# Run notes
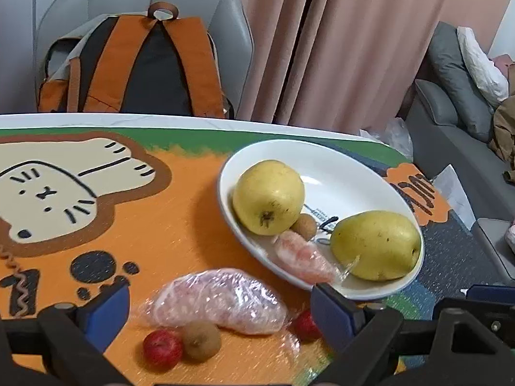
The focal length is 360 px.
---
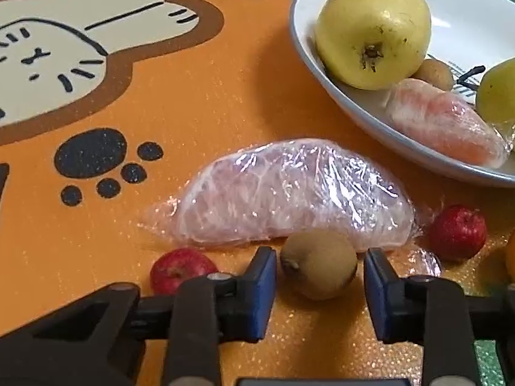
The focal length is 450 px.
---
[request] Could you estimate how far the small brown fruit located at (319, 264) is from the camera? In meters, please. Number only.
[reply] 0.152
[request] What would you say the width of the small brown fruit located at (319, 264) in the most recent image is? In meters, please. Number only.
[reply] 0.024
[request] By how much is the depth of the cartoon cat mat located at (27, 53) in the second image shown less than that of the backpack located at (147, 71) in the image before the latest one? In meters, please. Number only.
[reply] 0.395
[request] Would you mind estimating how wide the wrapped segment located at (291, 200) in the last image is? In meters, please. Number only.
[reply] 0.040
